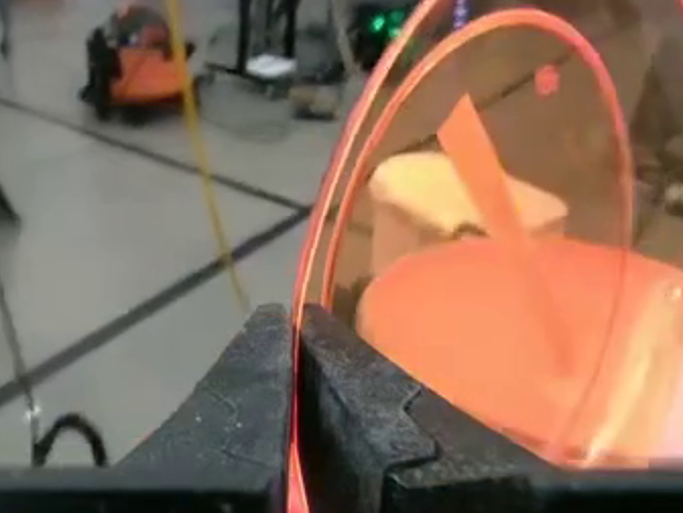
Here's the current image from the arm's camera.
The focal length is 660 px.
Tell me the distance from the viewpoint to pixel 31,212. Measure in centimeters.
255.7 centimeters
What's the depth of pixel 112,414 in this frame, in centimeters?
168.7 centimeters
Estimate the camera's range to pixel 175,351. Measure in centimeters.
193.1 centimeters
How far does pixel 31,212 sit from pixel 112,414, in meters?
1.253 meters
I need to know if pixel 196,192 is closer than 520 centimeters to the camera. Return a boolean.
true
